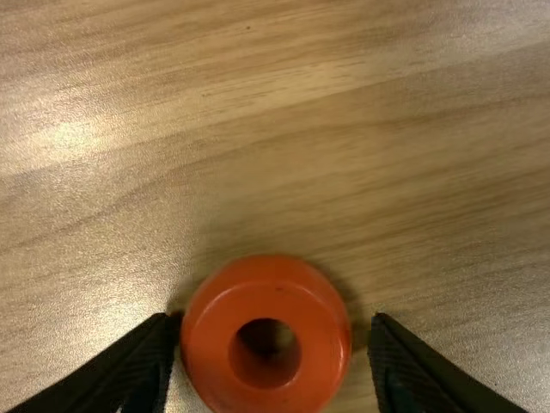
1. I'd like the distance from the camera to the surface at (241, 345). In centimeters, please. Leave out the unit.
9.1
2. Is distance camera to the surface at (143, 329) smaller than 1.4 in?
no
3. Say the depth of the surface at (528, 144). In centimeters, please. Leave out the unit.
9.6
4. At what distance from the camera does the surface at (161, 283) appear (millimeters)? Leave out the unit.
96
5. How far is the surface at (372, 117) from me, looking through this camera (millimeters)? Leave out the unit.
95
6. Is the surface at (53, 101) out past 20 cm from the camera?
no
